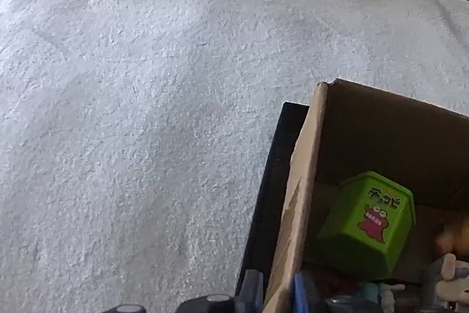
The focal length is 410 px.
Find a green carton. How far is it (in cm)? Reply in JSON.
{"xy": [365, 226], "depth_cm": 22.9}
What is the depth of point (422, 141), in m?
0.257
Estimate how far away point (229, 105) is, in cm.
37.1
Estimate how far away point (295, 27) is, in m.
0.485
